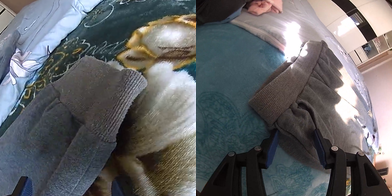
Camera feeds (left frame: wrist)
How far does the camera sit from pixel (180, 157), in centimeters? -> 10.0 cm.
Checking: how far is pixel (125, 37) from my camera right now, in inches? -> 7.7 in.
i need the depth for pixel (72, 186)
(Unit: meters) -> 0.108 m.
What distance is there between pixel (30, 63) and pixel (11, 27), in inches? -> 33.5 in.
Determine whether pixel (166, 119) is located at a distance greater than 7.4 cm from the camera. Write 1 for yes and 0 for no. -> 1
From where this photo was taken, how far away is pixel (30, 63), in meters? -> 0.275 m.
